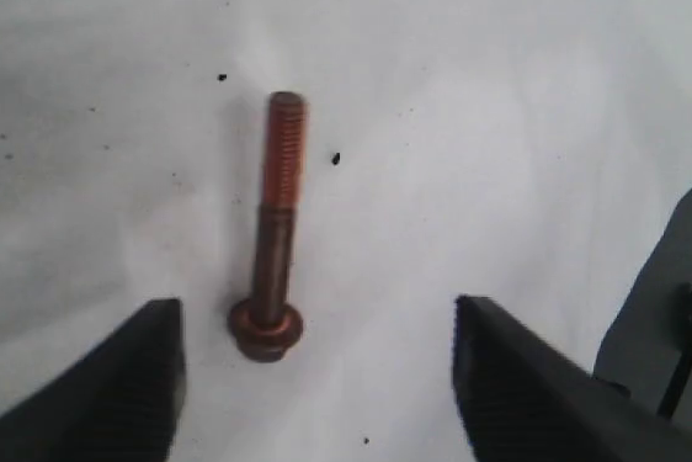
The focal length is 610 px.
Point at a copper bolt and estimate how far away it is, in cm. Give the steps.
Pixel: (265, 324)
Edge pixels: (265, 361), (269, 96)
Apparent size = sqrt((269 - 265)^2 + (361 - 96)^2) = 265 px
Real size ≈ 8.1 cm
Distance from the camera = focal length * real size / apparent size = 610 * 8.1 / 265 = 18.6 cm
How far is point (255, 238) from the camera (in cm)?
18.2
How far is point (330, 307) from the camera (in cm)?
21.0
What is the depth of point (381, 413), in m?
0.238
